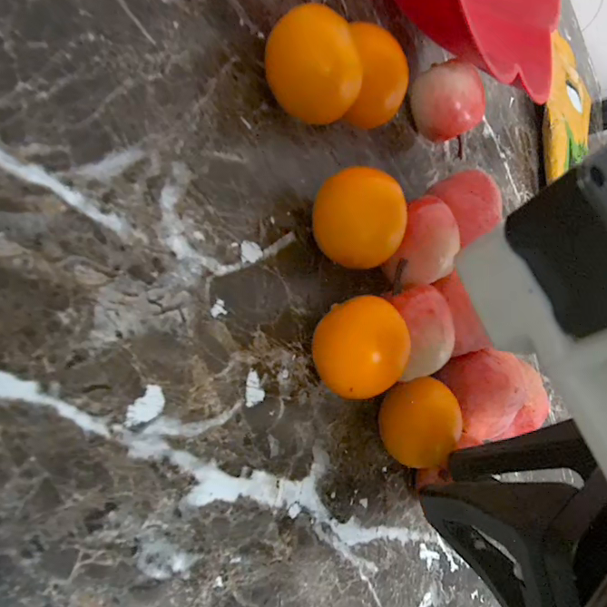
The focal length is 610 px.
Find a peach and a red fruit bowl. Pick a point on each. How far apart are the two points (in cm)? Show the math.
Peach: at (421, 308), depth: about 22.2 cm
Red fruit bowl: at (506, 20), depth: about 34.6 cm
Gap across the image: about 17.1 cm
Depth gap = 34.6 - 22.2 = 12.4 cm
Straight-line distance = sqrt(gap across the image^2 + depth gap^2) = sqrt(17.1^2 + 12.4^2) = 21.1 cm
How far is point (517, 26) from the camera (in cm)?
34.5
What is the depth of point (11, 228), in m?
0.124
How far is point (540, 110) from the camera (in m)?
0.530
